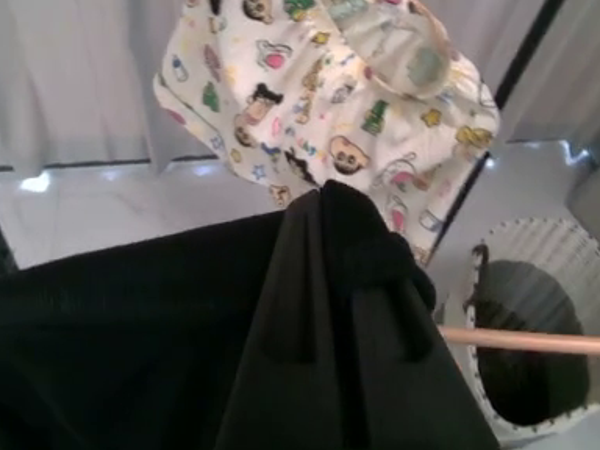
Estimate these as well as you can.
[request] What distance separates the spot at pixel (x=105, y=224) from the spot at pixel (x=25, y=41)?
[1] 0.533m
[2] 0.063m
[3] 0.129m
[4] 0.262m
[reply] [1]
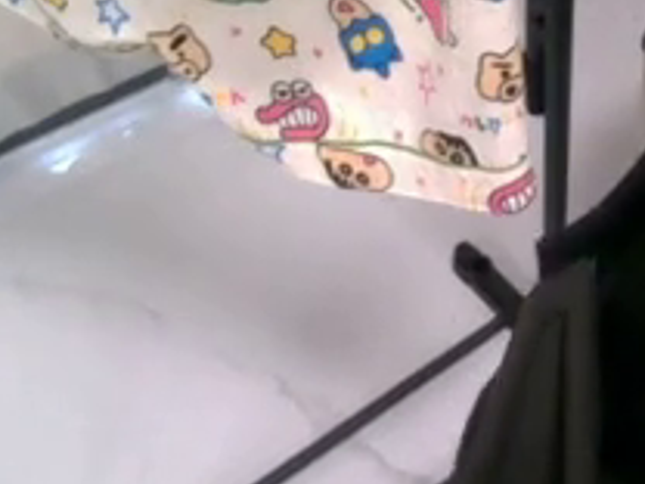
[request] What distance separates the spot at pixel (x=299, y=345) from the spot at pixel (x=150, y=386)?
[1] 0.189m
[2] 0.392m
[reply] [1]
